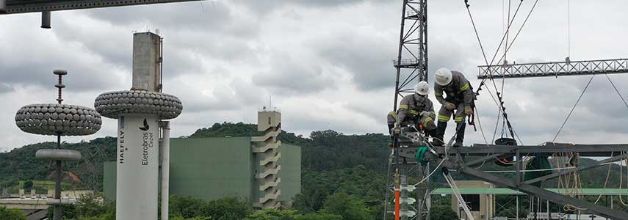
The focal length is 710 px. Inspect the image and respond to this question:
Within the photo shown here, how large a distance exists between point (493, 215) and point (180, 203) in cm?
3479

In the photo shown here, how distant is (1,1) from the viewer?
424 inches

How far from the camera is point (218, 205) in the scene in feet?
257

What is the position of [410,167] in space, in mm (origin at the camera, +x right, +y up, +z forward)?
(5764, -3428, 42375)

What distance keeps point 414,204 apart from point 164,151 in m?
17.9

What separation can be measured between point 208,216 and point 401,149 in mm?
57755

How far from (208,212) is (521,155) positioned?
6365 centimetres

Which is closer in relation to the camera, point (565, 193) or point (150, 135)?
point (565, 193)

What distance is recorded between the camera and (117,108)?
45.3 meters

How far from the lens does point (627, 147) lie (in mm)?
15922

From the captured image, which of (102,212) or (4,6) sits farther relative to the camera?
(102,212)

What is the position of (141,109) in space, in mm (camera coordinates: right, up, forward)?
(-10943, 23, 45188)

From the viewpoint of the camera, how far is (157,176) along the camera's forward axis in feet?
155

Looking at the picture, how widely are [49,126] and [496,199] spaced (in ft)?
168

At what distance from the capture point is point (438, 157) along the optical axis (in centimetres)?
1769

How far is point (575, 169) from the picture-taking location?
16219 mm

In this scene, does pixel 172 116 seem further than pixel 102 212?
No

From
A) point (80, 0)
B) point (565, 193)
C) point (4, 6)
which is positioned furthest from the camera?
point (565, 193)

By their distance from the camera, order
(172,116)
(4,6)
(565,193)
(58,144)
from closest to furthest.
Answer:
(4,6), (565,193), (58,144), (172,116)

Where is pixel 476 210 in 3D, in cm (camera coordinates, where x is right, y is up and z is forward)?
(1643, -1022, 7212)

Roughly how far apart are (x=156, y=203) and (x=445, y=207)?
34.9 meters

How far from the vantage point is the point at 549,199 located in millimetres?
16125

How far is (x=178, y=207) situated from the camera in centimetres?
7781
